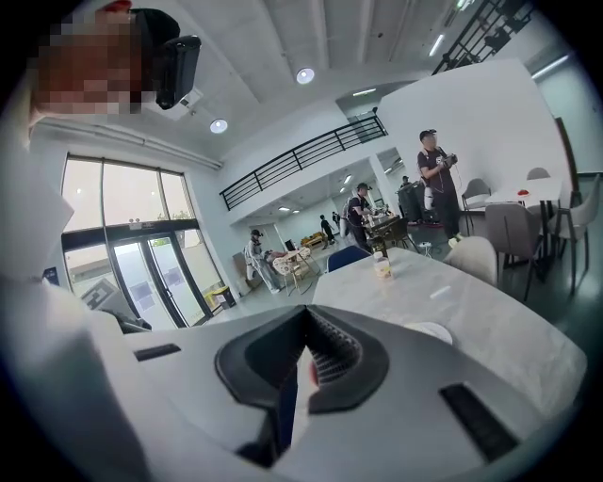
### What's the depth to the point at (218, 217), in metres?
4.329 metres or so.

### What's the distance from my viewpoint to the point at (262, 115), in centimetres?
The depth is 378.9 centimetres.

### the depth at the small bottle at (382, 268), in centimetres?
I'd estimate 61.9 centimetres.

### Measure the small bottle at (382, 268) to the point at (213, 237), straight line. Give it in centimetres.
Straight line: 454.8 centimetres.

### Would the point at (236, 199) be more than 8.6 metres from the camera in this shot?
no

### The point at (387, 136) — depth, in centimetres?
339.2 centimetres.

